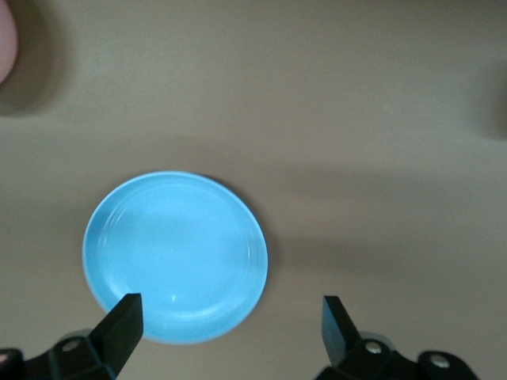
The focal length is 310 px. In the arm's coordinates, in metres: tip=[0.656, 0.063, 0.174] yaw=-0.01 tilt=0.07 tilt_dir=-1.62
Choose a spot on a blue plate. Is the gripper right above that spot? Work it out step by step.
Blue plate: at (171, 237)
Spot straight below the gripper: (244, 217)
Error right in the image ≈ -0.083 m
Error up in the image ≈ -0.024 m
Image right, in the arm's axes = (cos(yaw), sin(yaw)) = (cos(-0.01), sin(-0.01)) = (1.000, -0.010)
Image up, in the arm's axes = (-sin(yaw), cos(yaw)) = (0.010, 1.000)
Move = error right × image right + error up × image up = -0.083 × (1.000, -0.010) + (-0.024) × (0.010, 1.000) = (-0.083, -0.023) m
Goal = tip + move = (0.656, 0.063) + (-0.083, -0.023) = (0.573, 0.040) m
Distance to move = √((-0.083)² + (-0.023)²) = 0.086 m
Lined up (within 0.02 m)? 0.086 ≥ 0.02, so no
